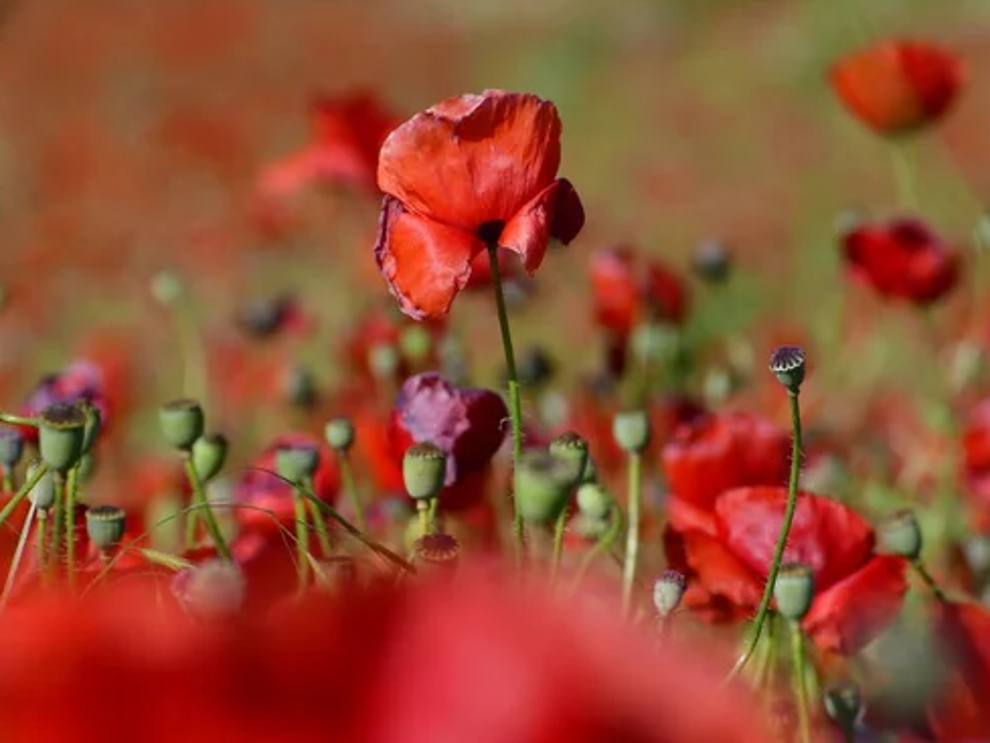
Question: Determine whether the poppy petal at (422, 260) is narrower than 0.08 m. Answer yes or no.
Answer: Yes.

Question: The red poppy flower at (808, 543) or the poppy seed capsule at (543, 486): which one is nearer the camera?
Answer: poppy seed capsule

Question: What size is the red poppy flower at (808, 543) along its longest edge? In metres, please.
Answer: 0.067

